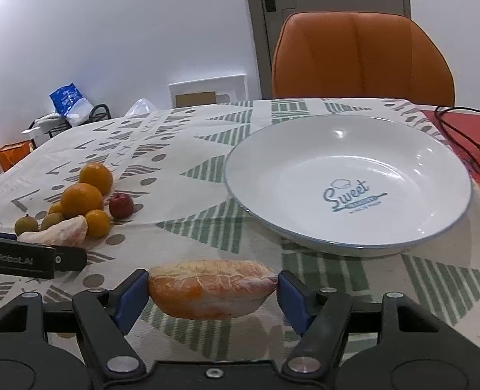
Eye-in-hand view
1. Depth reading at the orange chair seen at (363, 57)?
approx. 69.1cm
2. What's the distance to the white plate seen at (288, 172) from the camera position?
approx. 28.9cm
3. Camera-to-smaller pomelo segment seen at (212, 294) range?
approx. 12.7cm
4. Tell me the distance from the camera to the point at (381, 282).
approx. 17.9cm
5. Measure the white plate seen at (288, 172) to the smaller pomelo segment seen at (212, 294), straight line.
approx. 18.4cm
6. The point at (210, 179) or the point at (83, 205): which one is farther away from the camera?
the point at (210, 179)
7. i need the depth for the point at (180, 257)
approx. 22.1cm
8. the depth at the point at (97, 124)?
approx. 57.6cm
